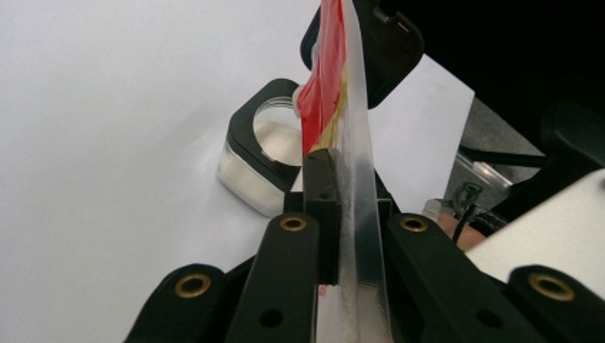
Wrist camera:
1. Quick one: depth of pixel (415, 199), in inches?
Somewhere near 13.5 inches.
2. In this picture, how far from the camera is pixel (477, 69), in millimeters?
Maybe 1176 millimeters.
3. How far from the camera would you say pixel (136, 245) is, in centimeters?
Approximately 23.2 centimeters.
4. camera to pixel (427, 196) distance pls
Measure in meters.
Pixel (427, 196) sits about 0.350 meters away.
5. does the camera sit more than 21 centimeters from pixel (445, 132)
yes
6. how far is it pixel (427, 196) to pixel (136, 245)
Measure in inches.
Close to 11.5 inches.
